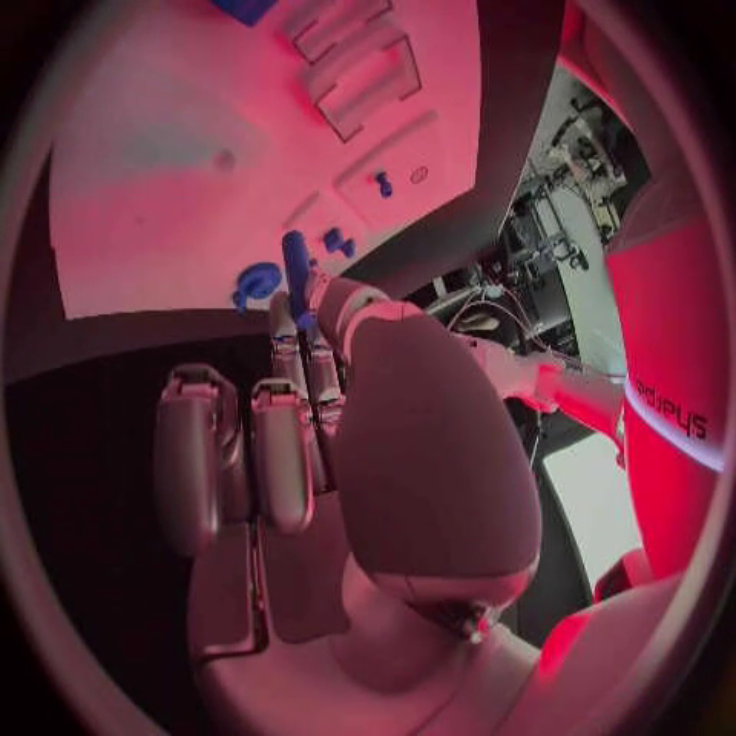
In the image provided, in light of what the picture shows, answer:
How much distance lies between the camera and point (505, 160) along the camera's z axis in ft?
0.67

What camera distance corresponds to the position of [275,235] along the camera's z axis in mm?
204

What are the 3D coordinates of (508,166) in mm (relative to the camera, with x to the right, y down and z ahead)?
(223, -247, 215)

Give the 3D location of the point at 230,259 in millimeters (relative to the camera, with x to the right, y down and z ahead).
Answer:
(-153, -98, 198)

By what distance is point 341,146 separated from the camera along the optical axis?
5.44 inches

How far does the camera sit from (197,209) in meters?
0.12

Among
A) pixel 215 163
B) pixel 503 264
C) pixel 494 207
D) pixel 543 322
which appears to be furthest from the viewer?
pixel 543 322

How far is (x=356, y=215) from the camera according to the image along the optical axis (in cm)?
22.9

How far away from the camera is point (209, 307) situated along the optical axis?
25.4 centimetres

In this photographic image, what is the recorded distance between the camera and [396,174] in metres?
0.18

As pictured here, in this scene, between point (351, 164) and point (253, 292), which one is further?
point (253, 292)

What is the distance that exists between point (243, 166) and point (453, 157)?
0.731 ft

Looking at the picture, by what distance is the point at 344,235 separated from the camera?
25.6cm

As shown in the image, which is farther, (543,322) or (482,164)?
(543,322)

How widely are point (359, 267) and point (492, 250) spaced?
20.52 inches

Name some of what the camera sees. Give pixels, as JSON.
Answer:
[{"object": "blue peg", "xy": [296, 278]}, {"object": "white board", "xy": [200, 170]}]

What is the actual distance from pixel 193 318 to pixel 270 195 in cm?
21.8

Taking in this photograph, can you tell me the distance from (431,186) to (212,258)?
0.27 m
